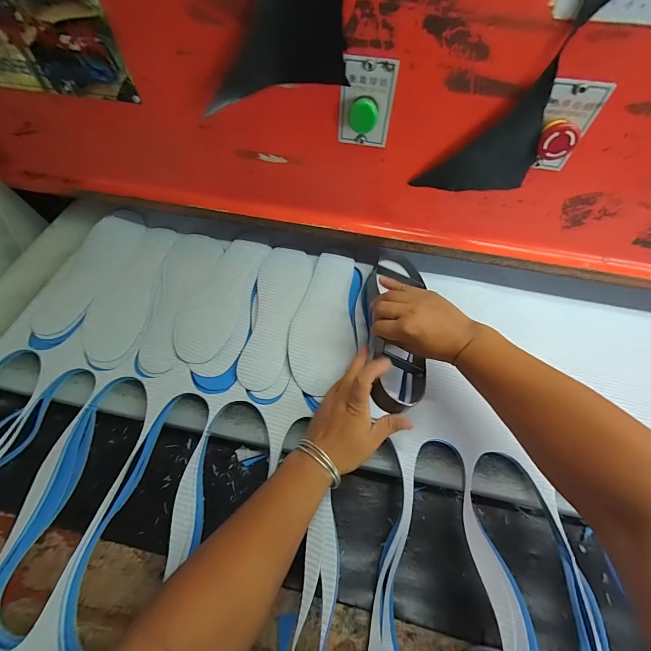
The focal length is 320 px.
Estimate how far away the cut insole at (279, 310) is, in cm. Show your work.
Opposite edges: (292, 249), (249, 391)
True size ≈ 23.6 cm
Apparent size = sqrt((292 - 249)^2 + (391 - 249)^2) = 148 px
Distance = focal length * true size / apparent size = 320 * 23.6 / 148 = 51.0 cm
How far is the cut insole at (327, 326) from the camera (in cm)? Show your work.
Opposite edges: (322, 253), (322, 397)
True size ≈ 22.8 cm
Apparent size = 397 - 253 = 144 px
Distance = focal length * true size / apparent size = 320 * 22.8 / 144 = 50.7 cm
